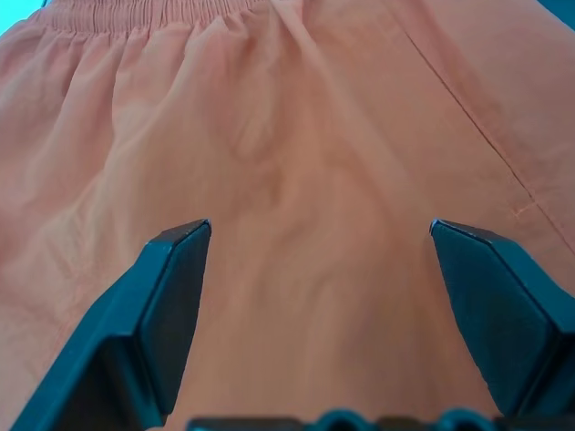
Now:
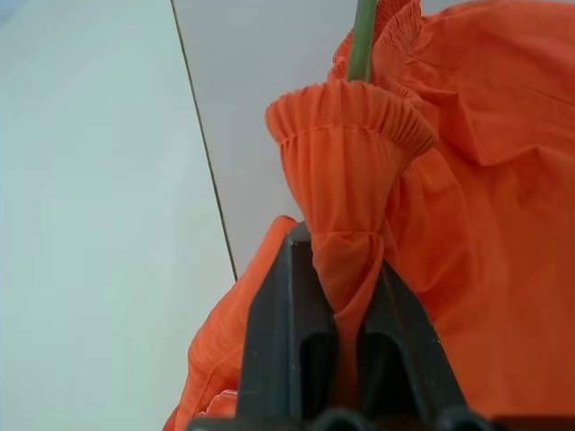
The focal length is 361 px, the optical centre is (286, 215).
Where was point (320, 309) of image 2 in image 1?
on the gripper
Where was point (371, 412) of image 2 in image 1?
on the gripper
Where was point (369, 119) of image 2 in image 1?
moved
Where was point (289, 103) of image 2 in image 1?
moved
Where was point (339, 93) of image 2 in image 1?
moved
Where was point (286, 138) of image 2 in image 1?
moved
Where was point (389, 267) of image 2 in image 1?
on the gripper
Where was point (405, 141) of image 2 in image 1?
moved
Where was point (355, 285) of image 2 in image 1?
moved
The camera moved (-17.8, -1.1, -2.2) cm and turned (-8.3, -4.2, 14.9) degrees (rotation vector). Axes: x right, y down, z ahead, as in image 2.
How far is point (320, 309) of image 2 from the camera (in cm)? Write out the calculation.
Same point in image 1: it moves with the camera, so can't triangulate
Depth: about 6.0 cm
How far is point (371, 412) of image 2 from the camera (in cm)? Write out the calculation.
Same point in image 1: it moves with the camera, so can't triangulate
Depth: about 6.1 cm
